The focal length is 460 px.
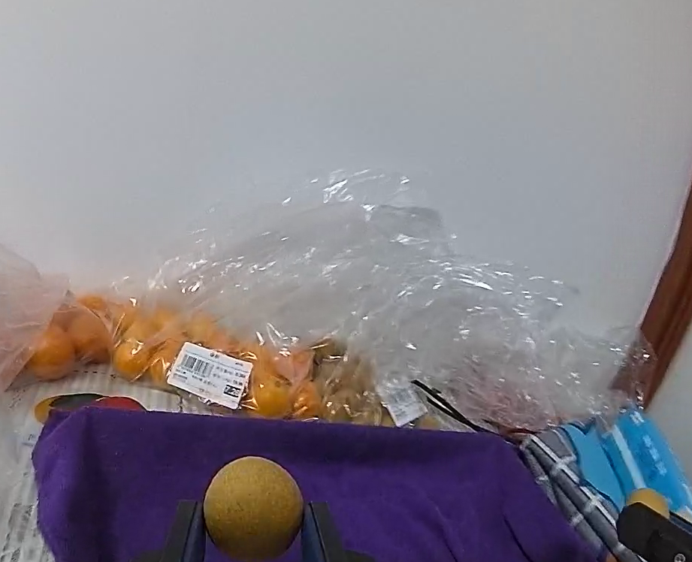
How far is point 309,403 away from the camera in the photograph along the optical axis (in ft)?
1.129

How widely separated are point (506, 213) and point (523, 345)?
0.145 m

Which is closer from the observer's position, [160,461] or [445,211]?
[160,461]

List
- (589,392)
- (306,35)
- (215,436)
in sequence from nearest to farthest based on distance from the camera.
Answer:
(215,436)
(306,35)
(589,392)

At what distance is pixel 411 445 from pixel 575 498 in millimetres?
148

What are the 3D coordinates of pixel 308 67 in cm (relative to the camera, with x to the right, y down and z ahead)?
(-2.4, -19.2, 38.1)

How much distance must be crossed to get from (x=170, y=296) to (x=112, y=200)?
10.2 cm

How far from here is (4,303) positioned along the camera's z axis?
0.223 meters

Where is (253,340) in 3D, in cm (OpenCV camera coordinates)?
(-7.3, 4.7, 36.0)

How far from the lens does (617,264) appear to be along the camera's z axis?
22.62 inches

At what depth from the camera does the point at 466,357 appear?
458 millimetres

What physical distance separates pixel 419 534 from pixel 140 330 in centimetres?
25.6

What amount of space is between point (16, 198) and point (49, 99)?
94mm

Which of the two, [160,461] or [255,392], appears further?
[255,392]

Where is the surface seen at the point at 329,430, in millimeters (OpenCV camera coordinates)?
(-10, 99, 296)

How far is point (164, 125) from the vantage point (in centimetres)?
35.8

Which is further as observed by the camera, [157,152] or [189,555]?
[157,152]

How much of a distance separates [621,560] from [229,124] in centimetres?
47.2

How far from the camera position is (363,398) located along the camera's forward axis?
1.171ft

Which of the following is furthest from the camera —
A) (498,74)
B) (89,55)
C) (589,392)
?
(589,392)

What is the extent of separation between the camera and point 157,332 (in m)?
0.336

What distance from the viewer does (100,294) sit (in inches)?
14.02

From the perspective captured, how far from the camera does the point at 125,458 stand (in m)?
0.221
